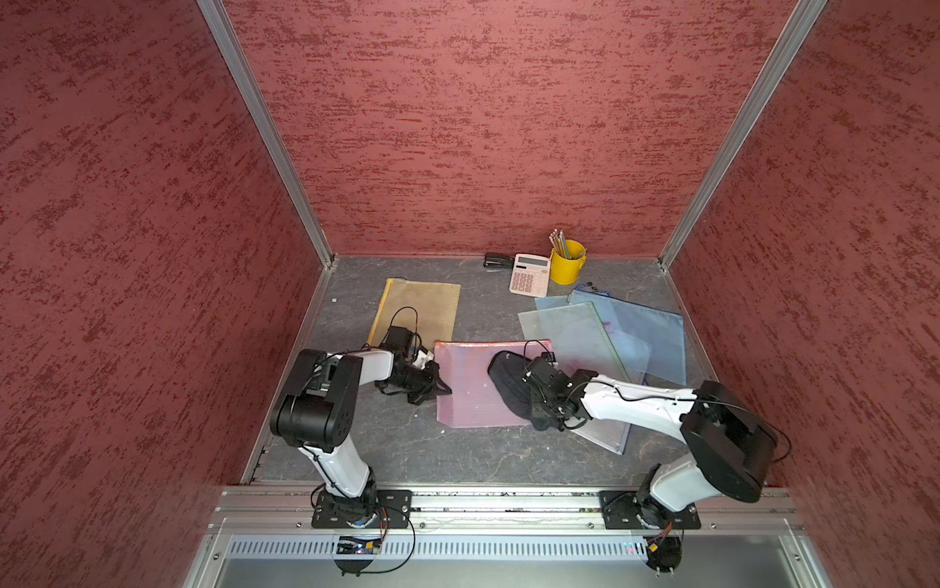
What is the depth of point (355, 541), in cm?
74.2
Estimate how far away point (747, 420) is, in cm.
46.6
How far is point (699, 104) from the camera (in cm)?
87.1
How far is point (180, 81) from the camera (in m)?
0.657
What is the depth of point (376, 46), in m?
0.767
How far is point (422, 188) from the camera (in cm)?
104.9
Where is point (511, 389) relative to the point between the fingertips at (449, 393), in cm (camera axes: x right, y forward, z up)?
16.2, -0.6, 1.2
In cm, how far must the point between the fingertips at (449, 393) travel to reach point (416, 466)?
18.6
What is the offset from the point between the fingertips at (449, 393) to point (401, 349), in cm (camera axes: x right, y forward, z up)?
-9.8, -11.8, 13.3
